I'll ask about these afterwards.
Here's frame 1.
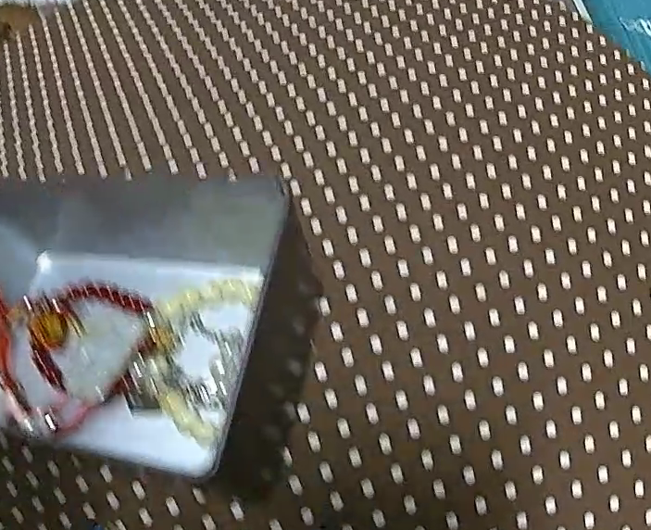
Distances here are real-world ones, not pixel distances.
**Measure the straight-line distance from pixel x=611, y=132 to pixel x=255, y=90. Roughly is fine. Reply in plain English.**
Somewhere around 183 millimeters.

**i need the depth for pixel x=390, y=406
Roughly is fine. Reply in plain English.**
About 205 millimeters from the camera.

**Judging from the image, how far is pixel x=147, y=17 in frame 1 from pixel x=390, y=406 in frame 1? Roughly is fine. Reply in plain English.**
Around 302 millimeters, point to point.

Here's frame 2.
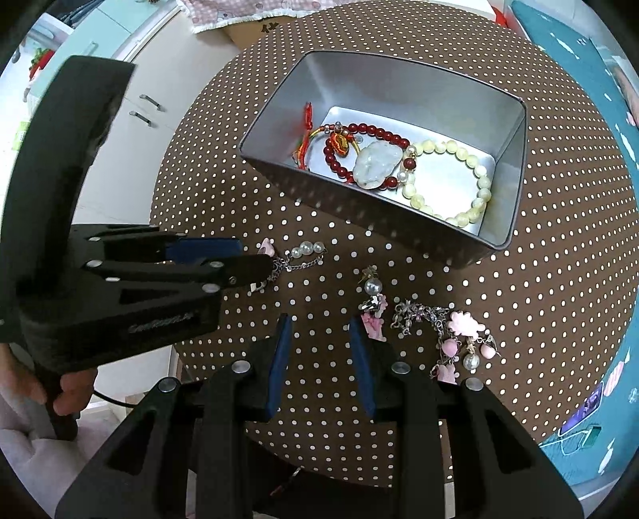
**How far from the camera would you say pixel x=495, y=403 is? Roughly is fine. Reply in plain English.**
Roughly 52 millimeters.

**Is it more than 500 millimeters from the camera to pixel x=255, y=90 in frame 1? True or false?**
false

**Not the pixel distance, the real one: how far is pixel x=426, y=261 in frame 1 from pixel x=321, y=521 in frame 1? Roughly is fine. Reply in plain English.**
About 109 millimeters apart.

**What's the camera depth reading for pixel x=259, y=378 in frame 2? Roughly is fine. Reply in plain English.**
It's 75 millimeters away.

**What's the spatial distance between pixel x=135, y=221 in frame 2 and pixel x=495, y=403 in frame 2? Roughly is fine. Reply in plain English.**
Somewhere around 906 millimeters.

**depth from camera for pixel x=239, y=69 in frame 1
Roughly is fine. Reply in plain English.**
Roughly 307 millimeters.

